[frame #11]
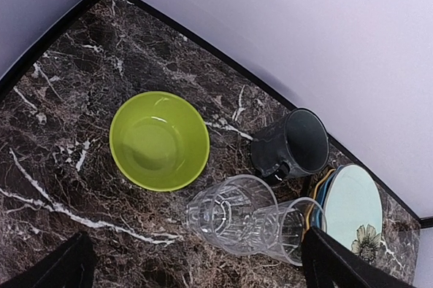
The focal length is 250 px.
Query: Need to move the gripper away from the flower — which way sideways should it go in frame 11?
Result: Left.
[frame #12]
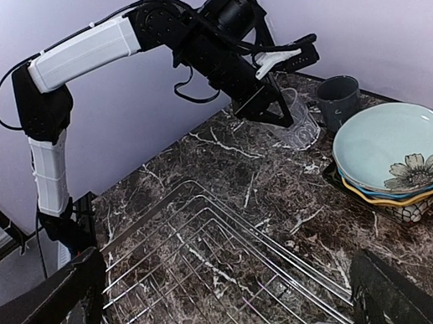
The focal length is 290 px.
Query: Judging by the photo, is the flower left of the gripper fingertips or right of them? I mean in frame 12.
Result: Right.
